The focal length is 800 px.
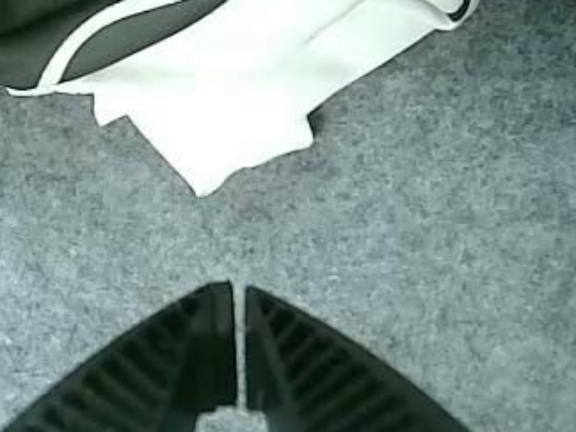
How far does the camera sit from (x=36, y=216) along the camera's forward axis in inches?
10.21

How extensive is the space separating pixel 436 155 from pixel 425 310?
0.152 feet

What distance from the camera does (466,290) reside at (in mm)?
234

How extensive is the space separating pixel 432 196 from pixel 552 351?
0.182 ft

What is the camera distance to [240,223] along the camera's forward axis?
24.5cm

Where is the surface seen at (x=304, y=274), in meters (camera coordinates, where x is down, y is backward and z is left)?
(0.018, -0.244, -0.005)

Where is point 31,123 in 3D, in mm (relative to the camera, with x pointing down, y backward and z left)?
(-29, -252, 81)

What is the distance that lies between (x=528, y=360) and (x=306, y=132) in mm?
92

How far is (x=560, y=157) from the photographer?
220 mm

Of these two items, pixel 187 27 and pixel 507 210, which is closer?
pixel 187 27

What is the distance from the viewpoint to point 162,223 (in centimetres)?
25.0

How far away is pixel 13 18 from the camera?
0.195 metres

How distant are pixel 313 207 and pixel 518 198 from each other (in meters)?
0.058

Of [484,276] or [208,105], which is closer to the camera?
[208,105]

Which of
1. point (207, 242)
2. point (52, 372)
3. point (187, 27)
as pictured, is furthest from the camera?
point (52, 372)

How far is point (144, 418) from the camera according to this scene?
0.103 meters

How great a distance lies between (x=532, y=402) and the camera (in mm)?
238
